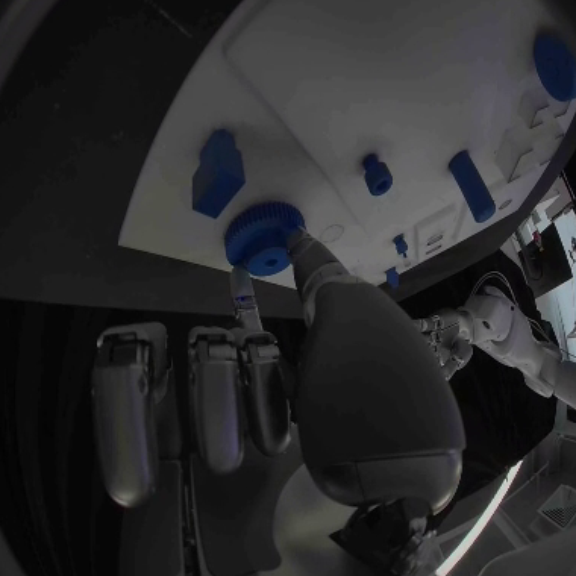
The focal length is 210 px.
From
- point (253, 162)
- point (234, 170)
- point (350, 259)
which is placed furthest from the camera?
point (350, 259)

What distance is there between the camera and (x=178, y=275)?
164 millimetres

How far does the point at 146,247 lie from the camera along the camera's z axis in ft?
0.38

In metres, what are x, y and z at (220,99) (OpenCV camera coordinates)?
(-0.026, -0.058, 0.064)

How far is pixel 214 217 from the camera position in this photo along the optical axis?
81 mm

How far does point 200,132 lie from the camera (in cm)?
7.2

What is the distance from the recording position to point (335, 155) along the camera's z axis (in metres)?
0.09

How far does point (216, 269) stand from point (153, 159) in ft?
0.36

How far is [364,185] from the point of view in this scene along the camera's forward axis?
0.11m

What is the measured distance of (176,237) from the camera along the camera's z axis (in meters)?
0.12

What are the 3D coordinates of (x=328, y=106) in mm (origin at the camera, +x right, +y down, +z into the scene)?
(15, -54, 65)

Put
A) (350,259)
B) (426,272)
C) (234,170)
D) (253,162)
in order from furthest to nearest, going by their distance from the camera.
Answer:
(426,272), (350,259), (253,162), (234,170)

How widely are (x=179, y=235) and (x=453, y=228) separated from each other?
1.004 feet

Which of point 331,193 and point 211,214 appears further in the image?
point 331,193

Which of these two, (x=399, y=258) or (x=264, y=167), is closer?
(x=264, y=167)

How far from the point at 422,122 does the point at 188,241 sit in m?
0.15

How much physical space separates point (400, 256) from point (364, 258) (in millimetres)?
77

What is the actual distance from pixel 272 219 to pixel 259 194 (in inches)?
0.53

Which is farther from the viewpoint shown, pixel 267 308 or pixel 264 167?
pixel 267 308

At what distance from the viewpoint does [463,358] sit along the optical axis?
29.6 centimetres

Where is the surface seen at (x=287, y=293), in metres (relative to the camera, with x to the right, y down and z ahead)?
(-0.001, 0.006, 0.280)

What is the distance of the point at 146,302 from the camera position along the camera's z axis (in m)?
0.18

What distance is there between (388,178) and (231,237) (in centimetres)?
9.3
